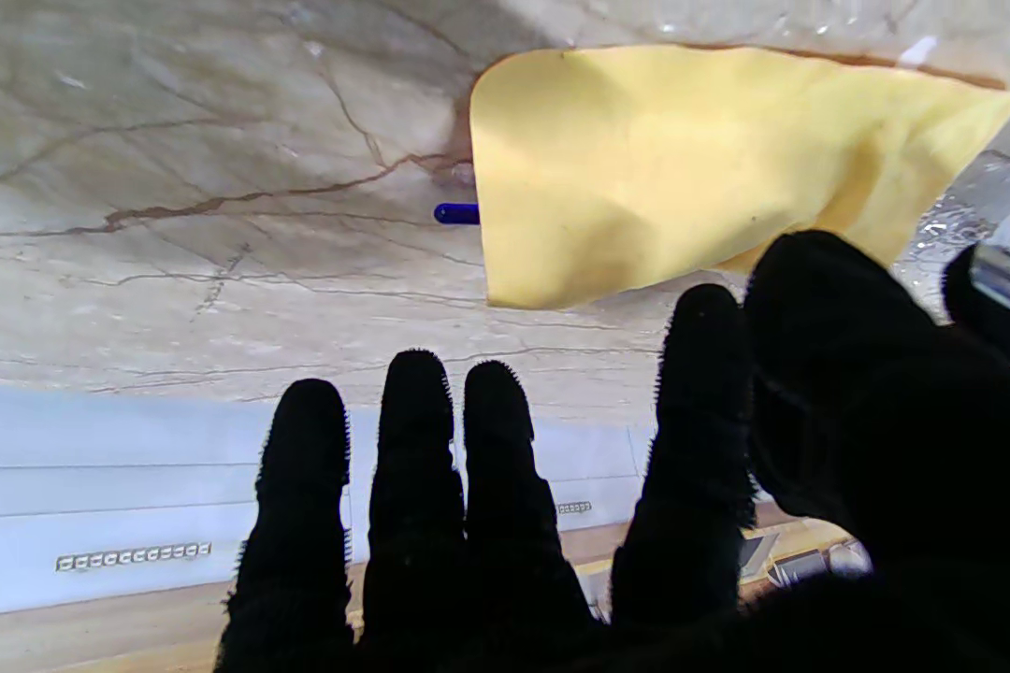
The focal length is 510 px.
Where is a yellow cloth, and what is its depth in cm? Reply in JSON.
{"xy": [668, 152], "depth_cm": 12.9}
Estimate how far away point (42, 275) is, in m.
0.175
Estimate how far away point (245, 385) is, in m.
0.320
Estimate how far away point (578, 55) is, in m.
0.110
